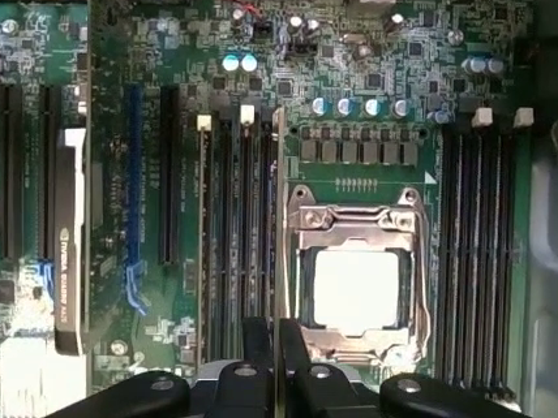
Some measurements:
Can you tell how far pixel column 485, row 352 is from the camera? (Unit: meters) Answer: Close to 0.282m.
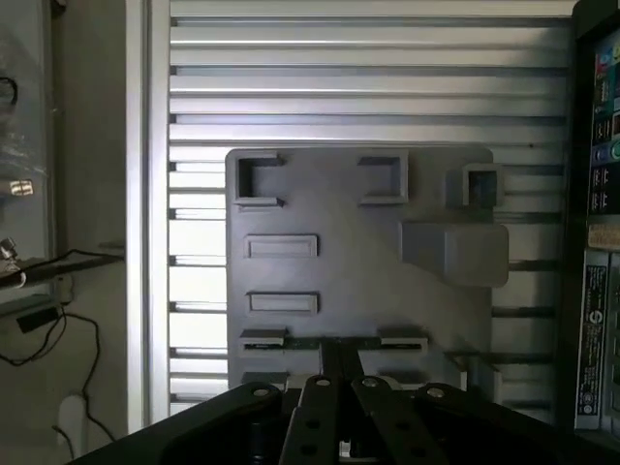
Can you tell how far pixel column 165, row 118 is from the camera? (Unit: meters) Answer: Close to 0.320m.
